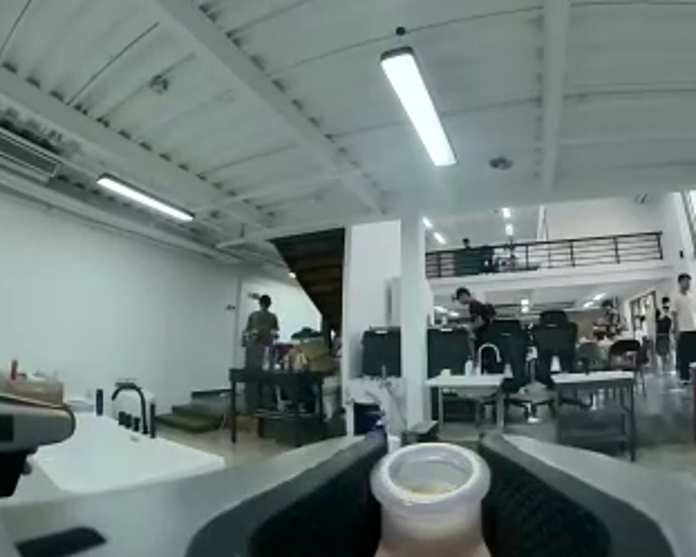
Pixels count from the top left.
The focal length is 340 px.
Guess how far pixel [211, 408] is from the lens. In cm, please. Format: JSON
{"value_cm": 541.5}
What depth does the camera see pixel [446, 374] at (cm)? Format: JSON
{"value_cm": 369.2}
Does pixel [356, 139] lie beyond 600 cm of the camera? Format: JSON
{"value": false}
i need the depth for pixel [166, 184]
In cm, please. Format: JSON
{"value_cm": 386.7}
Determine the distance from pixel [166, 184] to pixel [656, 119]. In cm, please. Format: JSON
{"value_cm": 516.6}
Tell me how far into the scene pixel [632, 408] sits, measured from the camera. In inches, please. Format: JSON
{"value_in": 92.0}
